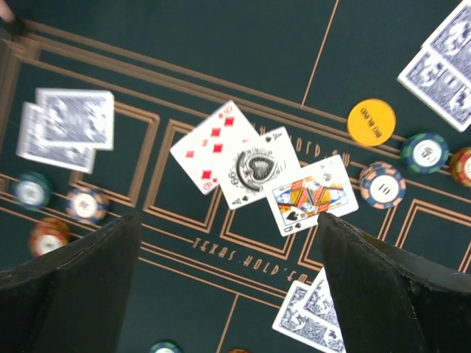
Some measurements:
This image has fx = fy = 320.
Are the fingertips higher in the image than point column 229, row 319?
yes
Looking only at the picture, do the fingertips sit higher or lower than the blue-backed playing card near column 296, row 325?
higher
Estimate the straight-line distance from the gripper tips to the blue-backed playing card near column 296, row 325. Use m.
0.263
